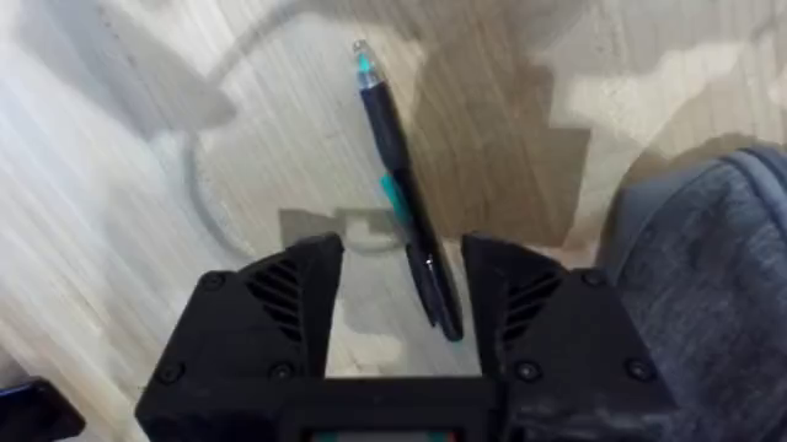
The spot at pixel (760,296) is 6.3 cm above the table.
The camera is 18.1 cm above the table.
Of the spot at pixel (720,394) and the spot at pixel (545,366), the spot at pixel (545,366) is higher.
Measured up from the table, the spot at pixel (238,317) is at 10.4 cm.
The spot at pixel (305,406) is 12.7 cm above the table.
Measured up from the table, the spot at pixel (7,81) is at 0.0 cm.
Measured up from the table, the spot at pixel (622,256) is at 1.7 cm.
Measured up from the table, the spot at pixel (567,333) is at 10.2 cm.
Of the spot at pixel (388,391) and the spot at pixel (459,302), the spot at pixel (459,302) is lower.
